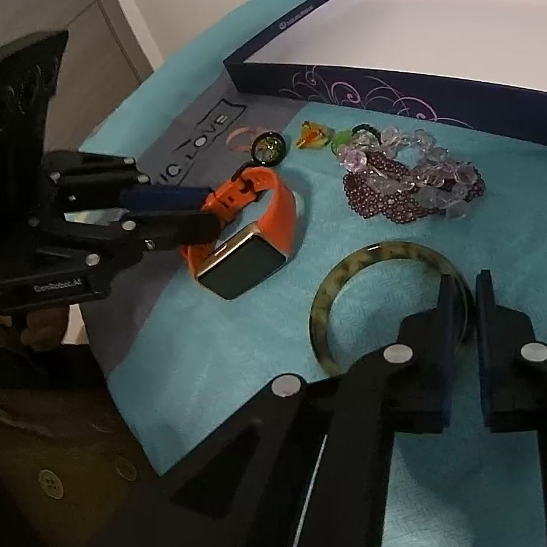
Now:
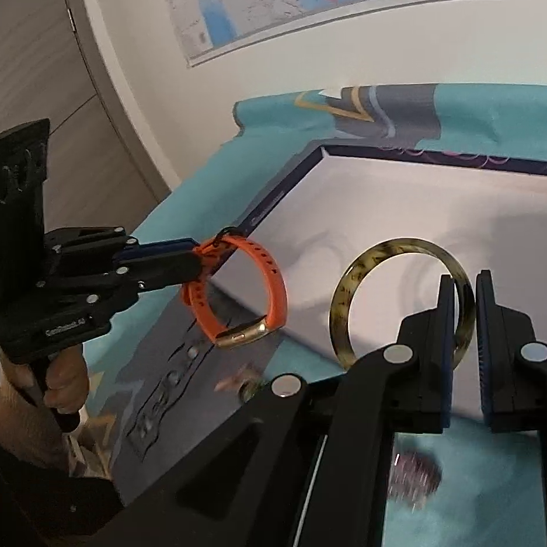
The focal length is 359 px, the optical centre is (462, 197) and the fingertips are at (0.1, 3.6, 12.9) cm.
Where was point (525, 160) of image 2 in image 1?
out of view
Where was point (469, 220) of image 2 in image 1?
[494, 24]
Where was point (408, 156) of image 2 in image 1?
out of view
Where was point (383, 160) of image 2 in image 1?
out of view
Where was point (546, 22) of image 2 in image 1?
out of view
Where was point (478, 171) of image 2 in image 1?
out of view
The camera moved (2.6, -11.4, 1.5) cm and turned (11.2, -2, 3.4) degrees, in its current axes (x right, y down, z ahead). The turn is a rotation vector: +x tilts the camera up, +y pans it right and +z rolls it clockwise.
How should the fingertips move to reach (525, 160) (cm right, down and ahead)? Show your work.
Match in image 1: out of view, so can't triangulate
Depth by eye ≈ 26.9 cm
Right of the camera = (x − centre x) × depth ÷ focal length = (525 − 462) × 26.9 ÷ 359 = 4.7 cm
Down from the camera = (y − centre y) × depth ÷ focal length = (160 − 197) × 26.9 ÷ 359 = -2.8 cm
From the fingertips = (right, down, depth) − fingertips = (4.7, -2.8, 26.9) − (0.1, 3.6, 12.9) = (4.6, -6.4, 14.0) cm
Would closing now pinch that exact spot? no
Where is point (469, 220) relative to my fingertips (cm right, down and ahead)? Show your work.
Match in image 1: (494, 24)
Lens distortion: too large to triangulate
Depth by eye ≈ 27.3 cm
Right of the camera = (x − centre x) × depth ÷ focal length = (469 − 462) × 27.3 ÷ 359 = 0.5 cm
Down from the camera = (y − centre y) × depth ÷ focal length = (220 − 197) × 27.3 ÷ 359 = 1.7 cm
From the fingertips = (right, down, depth) − fingertips = (0.5, 1.7, 27.3) − (0.1, 3.6, 12.9) = (0.4, -1.9, 14.4) cm
Would closing now pinch that exact spot? no
